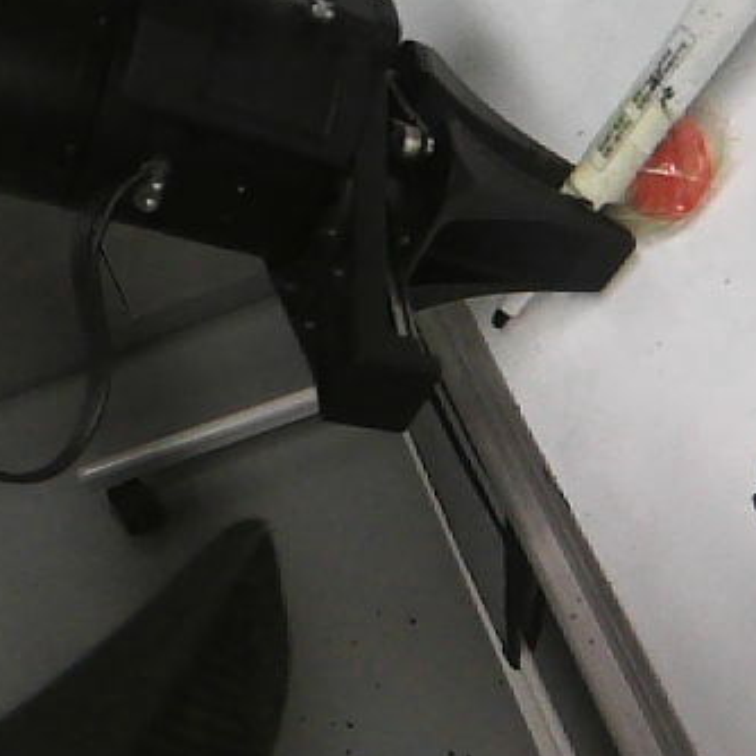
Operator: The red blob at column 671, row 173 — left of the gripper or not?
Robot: no
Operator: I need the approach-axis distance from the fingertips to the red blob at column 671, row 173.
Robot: about 0.184 meters
